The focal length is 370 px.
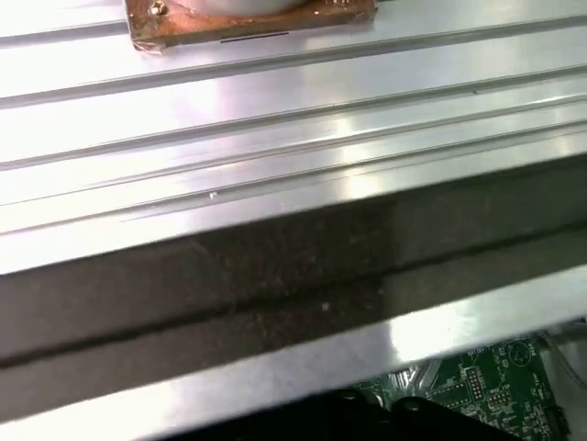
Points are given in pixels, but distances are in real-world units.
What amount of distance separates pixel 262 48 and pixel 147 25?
0.232 feet

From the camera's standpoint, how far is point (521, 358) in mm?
191

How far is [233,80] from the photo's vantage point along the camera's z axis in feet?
0.748

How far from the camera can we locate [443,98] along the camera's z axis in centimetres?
24.2

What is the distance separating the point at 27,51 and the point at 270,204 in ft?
0.567

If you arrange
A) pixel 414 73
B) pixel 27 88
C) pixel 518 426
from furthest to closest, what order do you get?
pixel 414 73, pixel 27 88, pixel 518 426

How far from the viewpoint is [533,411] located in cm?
18.7

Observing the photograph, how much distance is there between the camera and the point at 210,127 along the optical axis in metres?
0.221

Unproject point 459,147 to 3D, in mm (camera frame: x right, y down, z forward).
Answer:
(109, -51, 237)

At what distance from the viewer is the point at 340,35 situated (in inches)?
9.46

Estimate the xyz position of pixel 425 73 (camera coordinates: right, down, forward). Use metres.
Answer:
(0.089, -0.103, 0.243)

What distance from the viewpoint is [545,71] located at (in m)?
0.255

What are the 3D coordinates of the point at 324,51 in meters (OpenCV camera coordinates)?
(0.021, -0.114, 0.238)

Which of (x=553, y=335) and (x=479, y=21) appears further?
(x=479, y=21)

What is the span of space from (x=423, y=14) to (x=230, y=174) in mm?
176

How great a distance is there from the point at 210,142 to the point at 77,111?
8.0 cm

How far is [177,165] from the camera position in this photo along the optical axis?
215 mm

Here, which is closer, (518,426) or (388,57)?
(518,426)

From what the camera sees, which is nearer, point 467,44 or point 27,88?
point 27,88

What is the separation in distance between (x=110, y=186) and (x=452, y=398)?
0.218 meters

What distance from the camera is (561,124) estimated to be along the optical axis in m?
0.247

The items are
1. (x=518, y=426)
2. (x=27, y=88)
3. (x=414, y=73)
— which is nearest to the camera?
(x=518, y=426)
